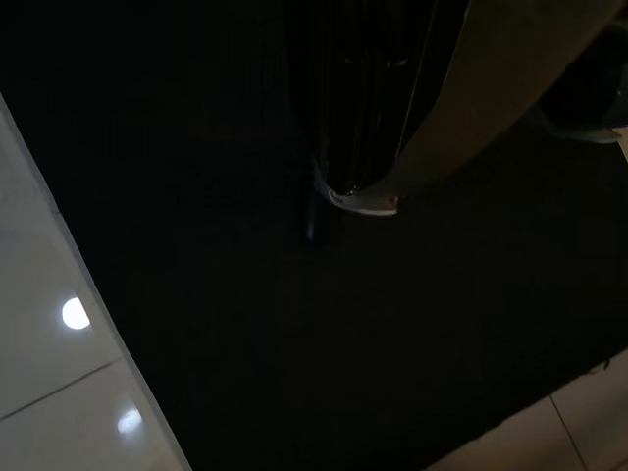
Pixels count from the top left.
Input: what is distance of the spot at pixel <130, 259> to the camera
Answer in centimeters. Roughly is fine.
Output: 55 cm
Input: Would you say the spot at pixel <186, 386> sits under 100 cm away from the camera? Answer yes or no.
Output: yes
Input: More than 40 cm between the camera and the spot at pixel <398, 350>? Answer yes or no.
Output: yes
Input: So which is further, the spot at pixel <558, 405> or the spot at pixel <200, 174>?
Output: the spot at pixel <558, 405>
Input: Depth estimate for the spot at pixel <294, 418>, please. Answer in centimeters. Roughly is fine.
Output: 58 cm
